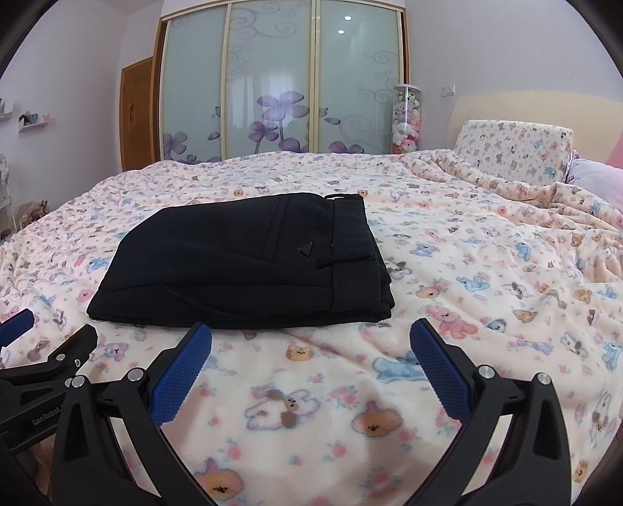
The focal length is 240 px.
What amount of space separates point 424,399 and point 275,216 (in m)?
0.248

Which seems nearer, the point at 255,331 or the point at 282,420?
the point at 282,420

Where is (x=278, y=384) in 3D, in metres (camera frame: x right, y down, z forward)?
(-0.021, 0.087, 0.141)

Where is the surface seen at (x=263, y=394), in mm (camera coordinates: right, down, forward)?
(-30, 88, 129)

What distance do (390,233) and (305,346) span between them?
9.18 inches

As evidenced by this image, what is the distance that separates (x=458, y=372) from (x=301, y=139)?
7.327 feet

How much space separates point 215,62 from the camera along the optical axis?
5.216ft

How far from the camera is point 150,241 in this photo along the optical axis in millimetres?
252

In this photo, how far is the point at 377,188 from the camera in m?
0.628

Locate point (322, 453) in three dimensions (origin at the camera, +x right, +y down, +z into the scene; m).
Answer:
(0.006, 0.100, 0.089)

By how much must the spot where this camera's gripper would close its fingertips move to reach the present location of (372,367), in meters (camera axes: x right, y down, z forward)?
(0.043, 0.045, 0.025)

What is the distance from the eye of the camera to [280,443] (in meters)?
0.094

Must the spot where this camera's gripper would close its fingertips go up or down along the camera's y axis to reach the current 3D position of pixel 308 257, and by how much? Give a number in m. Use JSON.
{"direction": "up", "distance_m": 0.032}

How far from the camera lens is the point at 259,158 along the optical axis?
1168mm

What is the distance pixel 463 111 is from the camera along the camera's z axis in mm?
1032

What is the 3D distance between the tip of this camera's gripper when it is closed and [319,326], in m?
0.072

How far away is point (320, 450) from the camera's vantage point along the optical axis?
90mm

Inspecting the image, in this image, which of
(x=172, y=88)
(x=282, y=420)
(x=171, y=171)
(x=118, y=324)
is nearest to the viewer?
(x=282, y=420)

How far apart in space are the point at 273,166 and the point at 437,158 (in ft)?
2.553

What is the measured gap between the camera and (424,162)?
0.976 m

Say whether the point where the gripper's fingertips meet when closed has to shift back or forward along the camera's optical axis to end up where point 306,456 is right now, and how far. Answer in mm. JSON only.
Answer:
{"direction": "back", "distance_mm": 42}

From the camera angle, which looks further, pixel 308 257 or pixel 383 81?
pixel 383 81

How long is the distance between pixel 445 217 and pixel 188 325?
1.527 feet

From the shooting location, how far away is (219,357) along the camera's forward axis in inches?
6.51

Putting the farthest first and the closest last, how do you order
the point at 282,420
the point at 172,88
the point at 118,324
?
1. the point at 172,88
2. the point at 118,324
3. the point at 282,420

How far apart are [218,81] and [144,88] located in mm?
1363

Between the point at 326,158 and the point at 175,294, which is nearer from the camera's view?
the point at 175,294
